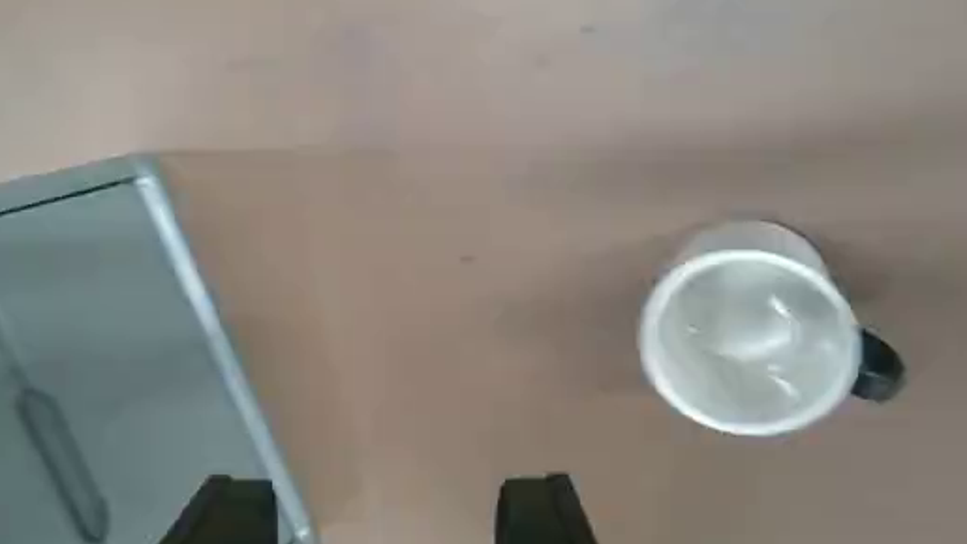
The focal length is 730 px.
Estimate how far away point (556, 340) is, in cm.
47.5
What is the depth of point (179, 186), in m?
0.553
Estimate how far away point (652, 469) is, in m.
0.477
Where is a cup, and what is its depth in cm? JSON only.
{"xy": [750, 340], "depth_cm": 42.6}
